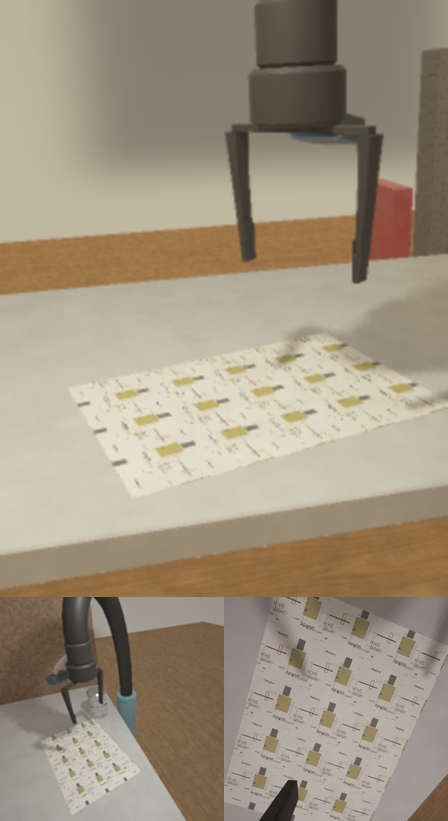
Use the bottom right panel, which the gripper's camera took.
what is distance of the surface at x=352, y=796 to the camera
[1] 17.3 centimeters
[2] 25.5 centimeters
2
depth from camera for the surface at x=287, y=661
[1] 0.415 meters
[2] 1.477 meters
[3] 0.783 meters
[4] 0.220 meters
4
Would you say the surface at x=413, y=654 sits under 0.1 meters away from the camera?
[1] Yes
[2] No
2
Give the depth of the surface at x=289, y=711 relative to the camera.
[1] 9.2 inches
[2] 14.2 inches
1
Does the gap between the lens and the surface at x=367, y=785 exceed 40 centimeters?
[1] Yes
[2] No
2
